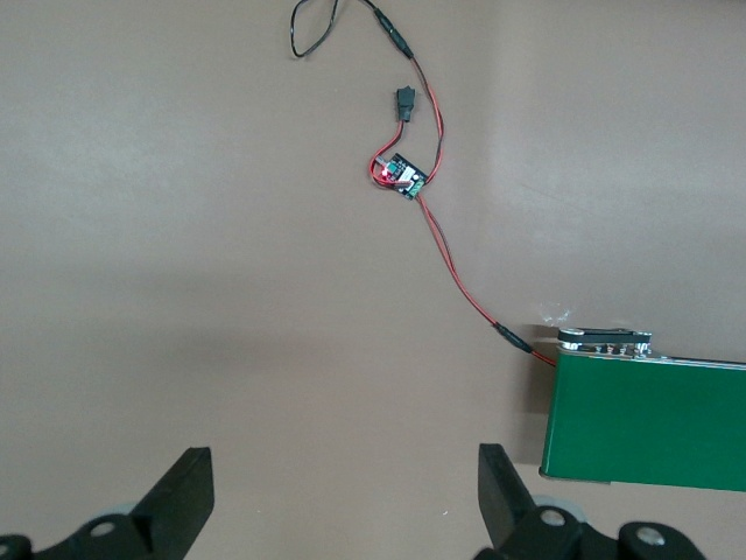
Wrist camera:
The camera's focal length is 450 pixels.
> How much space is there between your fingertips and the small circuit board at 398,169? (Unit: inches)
16.8 in
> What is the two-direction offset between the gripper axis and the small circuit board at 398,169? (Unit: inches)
1.4 in to the right, 6.5 in up
